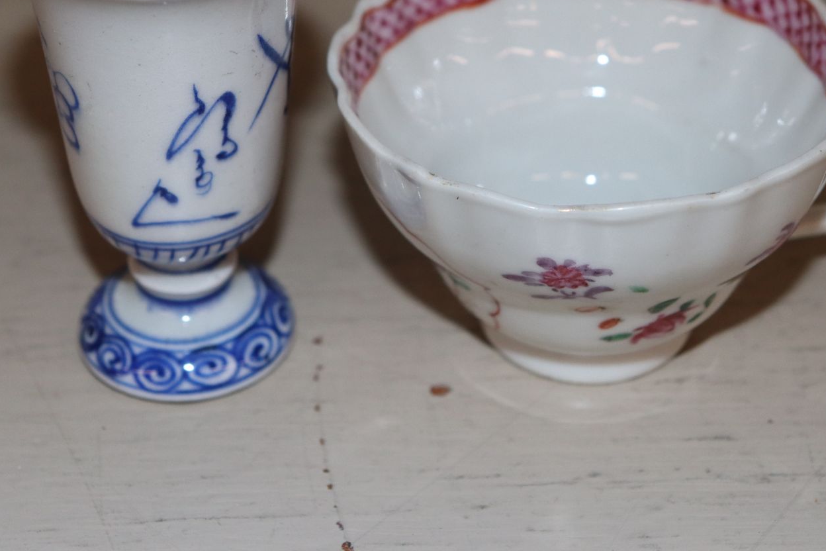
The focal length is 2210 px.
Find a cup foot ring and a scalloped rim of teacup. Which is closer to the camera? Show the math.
Cup foot ring: at (187, 338), depth ≈ 36.5 cm
Scalloped rim of teacup: at (595, 209), depth ≈ 32.0 cm
Depths: 32.0 < 36.5
Closer: scalloped rim of teacup
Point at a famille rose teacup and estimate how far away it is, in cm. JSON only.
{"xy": [607, 134], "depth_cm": 38.7}
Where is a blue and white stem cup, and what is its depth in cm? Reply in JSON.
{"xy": [171, 79], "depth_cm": 32.9}
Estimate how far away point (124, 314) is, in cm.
36.9
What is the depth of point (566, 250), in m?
0.325
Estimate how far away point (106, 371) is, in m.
0.363
